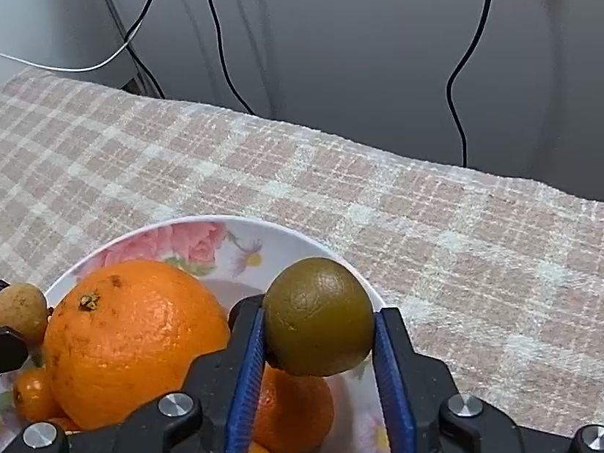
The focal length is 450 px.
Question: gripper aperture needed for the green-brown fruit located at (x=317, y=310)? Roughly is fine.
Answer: Probably around 1 inch.

